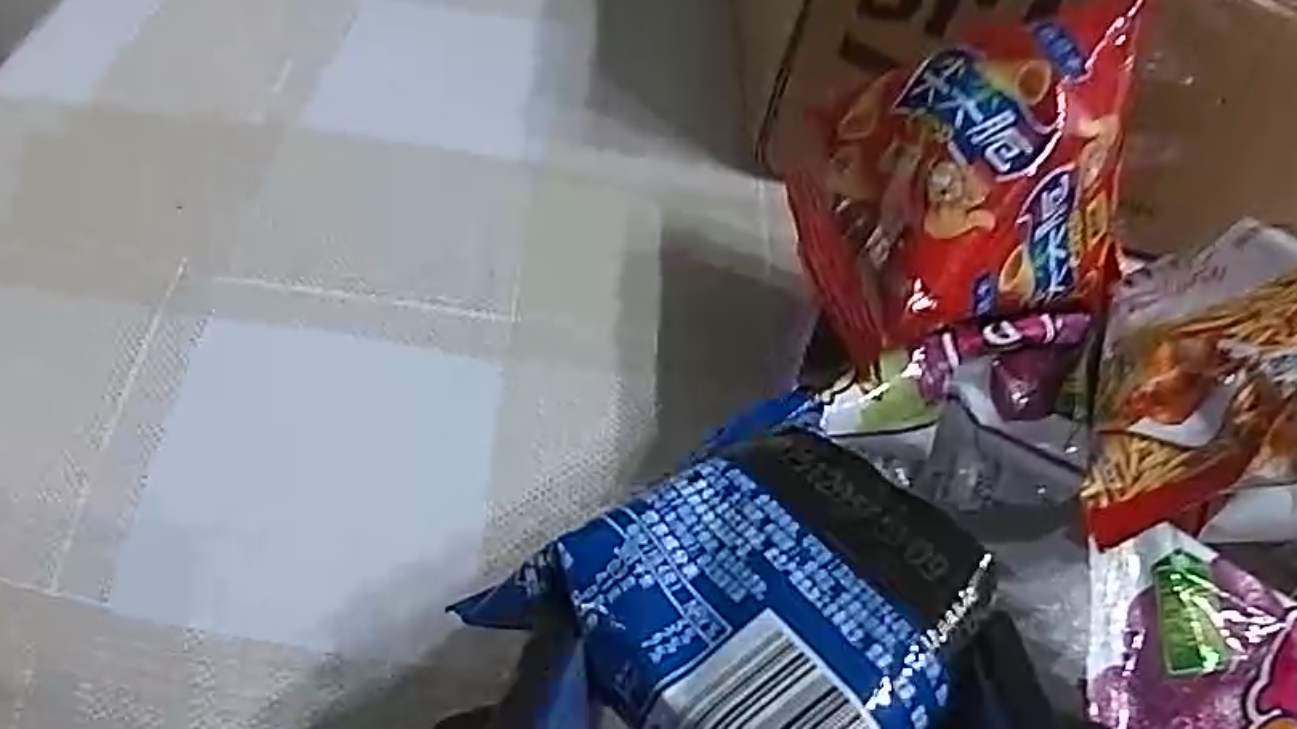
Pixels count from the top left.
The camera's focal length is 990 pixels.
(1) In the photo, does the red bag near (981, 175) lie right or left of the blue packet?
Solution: right
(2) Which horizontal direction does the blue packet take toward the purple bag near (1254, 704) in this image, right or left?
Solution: right
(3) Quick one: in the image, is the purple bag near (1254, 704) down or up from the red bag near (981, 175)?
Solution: down
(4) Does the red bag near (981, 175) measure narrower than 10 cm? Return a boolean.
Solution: true
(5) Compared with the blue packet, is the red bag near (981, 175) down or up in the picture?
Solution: up
